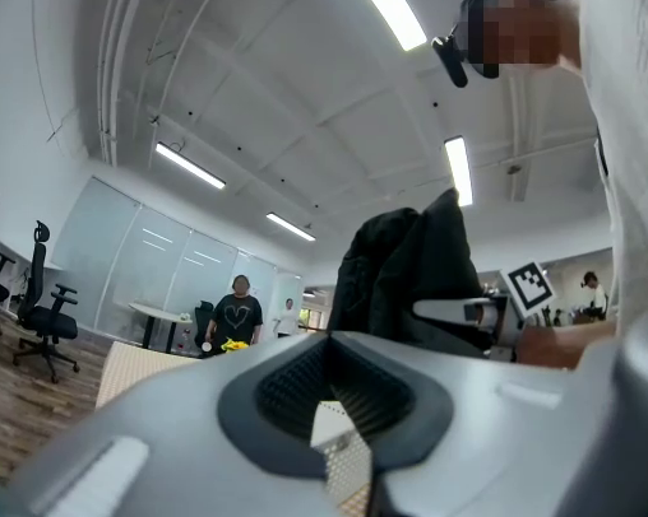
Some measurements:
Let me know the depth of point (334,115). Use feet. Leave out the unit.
7.5
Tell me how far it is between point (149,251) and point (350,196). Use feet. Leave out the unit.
13.3
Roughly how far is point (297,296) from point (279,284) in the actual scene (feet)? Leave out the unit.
2.2
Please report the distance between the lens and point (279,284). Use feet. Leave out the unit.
15.6
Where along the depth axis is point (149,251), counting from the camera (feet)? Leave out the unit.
8.8
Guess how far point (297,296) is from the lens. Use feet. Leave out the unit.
16.9
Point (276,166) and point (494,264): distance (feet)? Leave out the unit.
14.8
